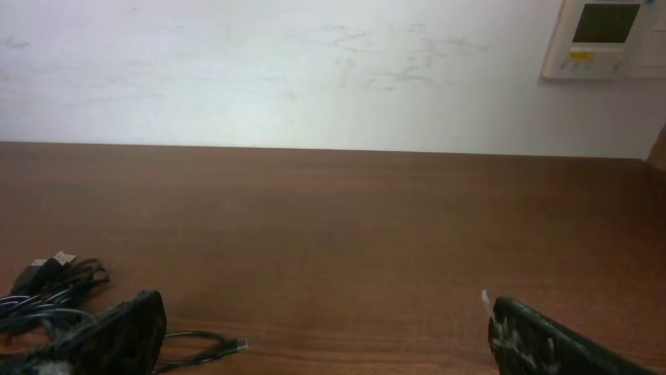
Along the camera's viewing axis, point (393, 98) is 23.0 inches out.
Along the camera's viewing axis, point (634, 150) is 24.3 inches out.
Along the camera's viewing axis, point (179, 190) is 19.3 inches out.
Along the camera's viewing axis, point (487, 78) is 22.2 inches out.
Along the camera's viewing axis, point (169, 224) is 16.5 inches out.
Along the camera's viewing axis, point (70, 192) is 19.0 inches out.
